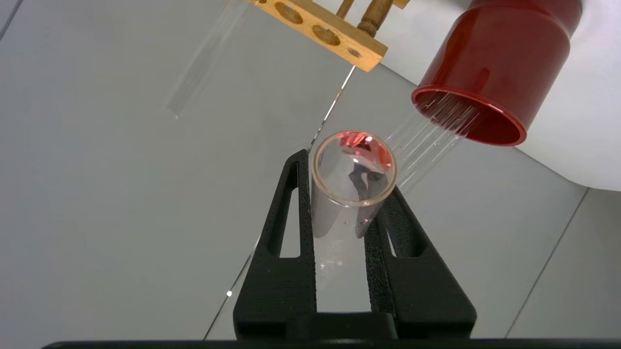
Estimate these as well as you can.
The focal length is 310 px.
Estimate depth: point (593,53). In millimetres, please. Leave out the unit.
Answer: 227
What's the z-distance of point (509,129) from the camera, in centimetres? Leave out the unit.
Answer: 22.7
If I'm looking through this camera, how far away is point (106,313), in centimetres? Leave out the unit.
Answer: 42.5
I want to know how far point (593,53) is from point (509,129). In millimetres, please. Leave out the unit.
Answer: 83
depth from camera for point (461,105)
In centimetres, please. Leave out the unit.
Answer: 24.5
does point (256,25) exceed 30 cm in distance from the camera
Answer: Yep
